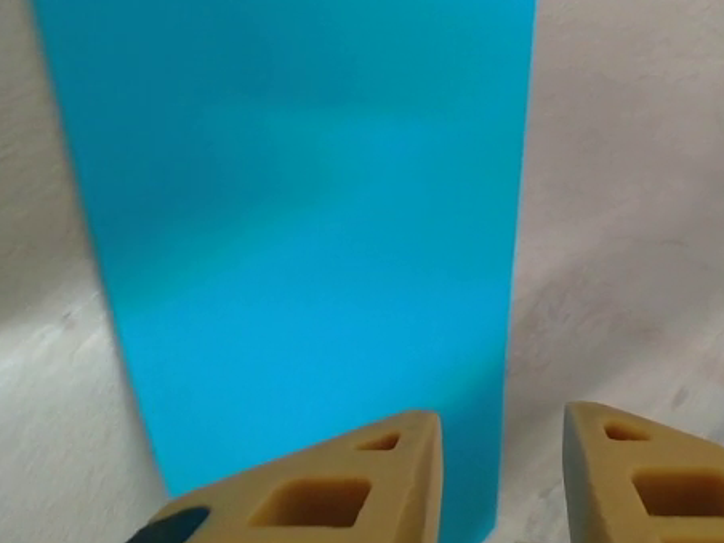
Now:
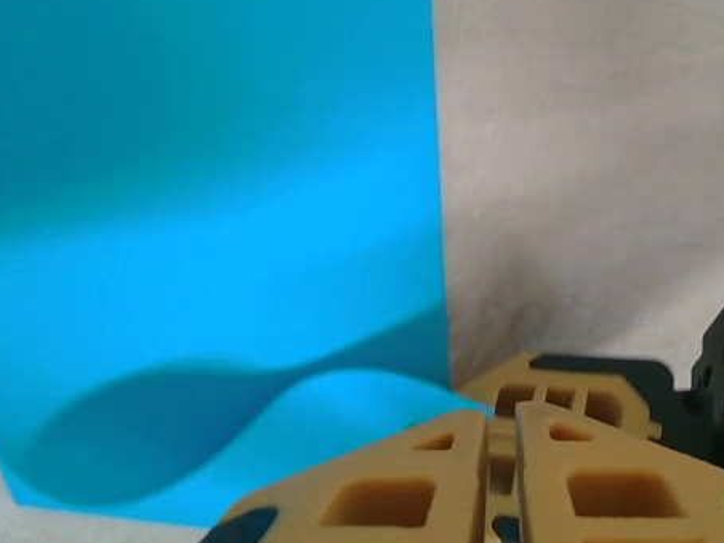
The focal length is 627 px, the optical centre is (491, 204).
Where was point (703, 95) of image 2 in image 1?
[702, 104]
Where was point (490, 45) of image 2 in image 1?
[562, 37]
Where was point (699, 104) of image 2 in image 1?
[697, 112]
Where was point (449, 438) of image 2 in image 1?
on the gripper
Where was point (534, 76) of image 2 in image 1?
[588, 70]
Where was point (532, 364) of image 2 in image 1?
moved
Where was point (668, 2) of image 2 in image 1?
[691, 16]
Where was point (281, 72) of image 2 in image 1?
[403, 41]
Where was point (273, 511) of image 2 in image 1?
on the gripper
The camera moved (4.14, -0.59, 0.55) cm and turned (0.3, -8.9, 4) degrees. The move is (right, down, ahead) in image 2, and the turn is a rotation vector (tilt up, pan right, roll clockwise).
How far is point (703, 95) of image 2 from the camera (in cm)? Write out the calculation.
Same point in image 1: (702, 104)
Lens distortion: small
With the camera's turn undone = (702, 104) rotated by (-0.3, 8.9, -4) degrees = (809, 82)
Parallax in x = 809 − 703 = 106 px
Pixels from centre = 809 − 491 = 318 px
Depth = (focal length × move right − pixels from centre × move ahead) ÷ parallax = (627 × 4.14 − 318 × 0.55) ÷ 106 = (2595.78 − 174.9) ÷ 106 = 2420.88 ÷ 106 = 22.8 cm
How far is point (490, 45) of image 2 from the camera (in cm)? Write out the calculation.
Same point in image 1: (562, 37)
Lens distortion: small
With the camera's turn undone = (562, 37) rotated by (-0.3, 8.9, -4) degrees = (651, 28)
Parallax in x = 651 − 490 = 161 px
Pixels from centre = 651 − 491 = 160 px
Depth = (focal length × move right − pixels from centre × move ahead) ÷ parallax = (627 × 4.14 − 160 × 0.55) ÷ 161 = (2595.78 − 88) ÷ 161 = 2507.78 ÷ 161 = 15.6 cm
